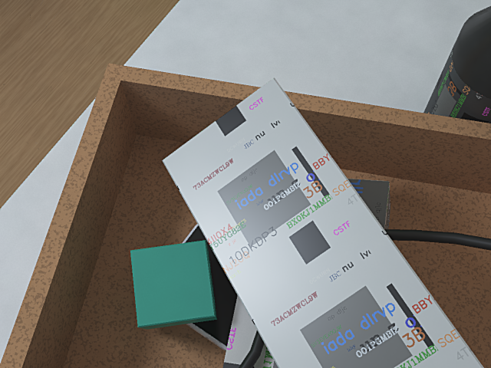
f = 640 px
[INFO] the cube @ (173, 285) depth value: 39cm
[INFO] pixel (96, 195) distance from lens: 43cm
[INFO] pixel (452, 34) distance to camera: 55cm
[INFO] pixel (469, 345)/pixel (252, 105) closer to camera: pixel (252, 105)
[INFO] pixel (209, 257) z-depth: 45cm
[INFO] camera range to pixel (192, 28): 56cm
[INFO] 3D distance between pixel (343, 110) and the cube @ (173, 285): 16cm
